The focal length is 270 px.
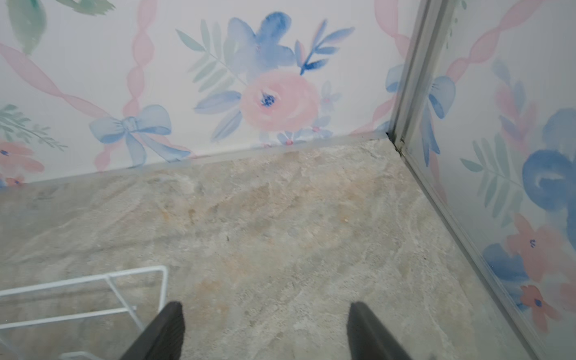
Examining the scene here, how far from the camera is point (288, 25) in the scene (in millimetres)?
403

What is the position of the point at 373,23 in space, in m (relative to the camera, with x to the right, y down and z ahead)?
(0.131, -0.229, 0.423)

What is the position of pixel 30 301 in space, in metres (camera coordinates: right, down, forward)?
(-0.344, 0.152, 0.347)

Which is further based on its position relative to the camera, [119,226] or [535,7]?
[119,226]

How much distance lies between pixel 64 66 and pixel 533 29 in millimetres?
604

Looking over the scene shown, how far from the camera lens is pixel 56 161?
48.6 centimetres

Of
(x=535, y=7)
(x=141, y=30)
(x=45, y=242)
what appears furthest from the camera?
(x=45, y=242)

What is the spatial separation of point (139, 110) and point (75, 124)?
0.384ft

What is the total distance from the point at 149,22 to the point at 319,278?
406 mm

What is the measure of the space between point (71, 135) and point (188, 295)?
35.4cm

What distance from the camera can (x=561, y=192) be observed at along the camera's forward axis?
1.006 ft

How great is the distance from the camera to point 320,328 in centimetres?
32.6

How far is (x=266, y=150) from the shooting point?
522 mm

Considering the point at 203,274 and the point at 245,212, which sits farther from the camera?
the point at 245,212

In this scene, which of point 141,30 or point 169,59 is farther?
point 169,59

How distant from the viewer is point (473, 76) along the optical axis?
1.265ft

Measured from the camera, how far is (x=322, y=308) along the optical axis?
1.114 feet

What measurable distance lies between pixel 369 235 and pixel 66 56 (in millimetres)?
507

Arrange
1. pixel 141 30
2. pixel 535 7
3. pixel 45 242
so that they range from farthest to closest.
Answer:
pixel 45 242 → pixel 141 30 → pixel 535 7

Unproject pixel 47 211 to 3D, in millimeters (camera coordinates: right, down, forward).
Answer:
(-414, 51, 440)

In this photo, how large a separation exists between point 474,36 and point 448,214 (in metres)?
0.241

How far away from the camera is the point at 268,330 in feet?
1.062

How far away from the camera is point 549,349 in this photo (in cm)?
35.3
